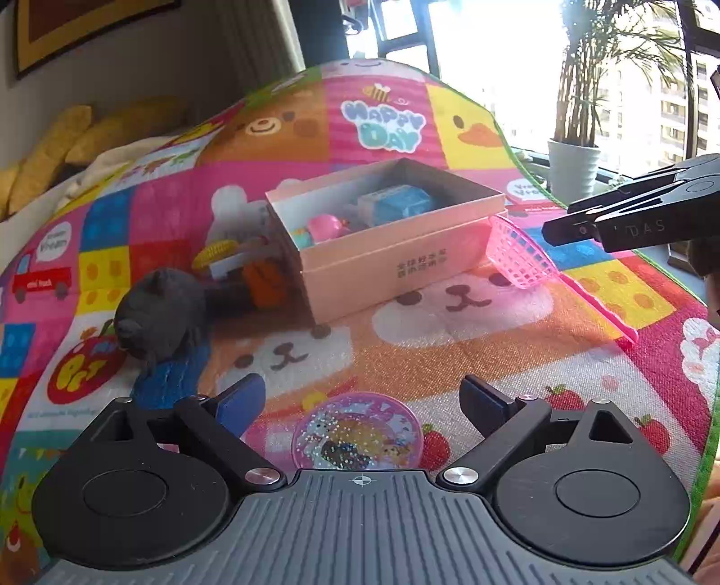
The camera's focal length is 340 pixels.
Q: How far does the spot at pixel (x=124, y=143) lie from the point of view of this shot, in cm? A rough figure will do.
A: 73
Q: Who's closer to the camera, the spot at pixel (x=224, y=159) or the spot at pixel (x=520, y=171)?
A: spot at pixel (x=224, y=159)
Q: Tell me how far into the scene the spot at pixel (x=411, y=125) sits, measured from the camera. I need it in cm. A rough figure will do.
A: 51
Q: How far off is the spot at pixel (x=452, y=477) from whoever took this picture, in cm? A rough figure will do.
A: 6
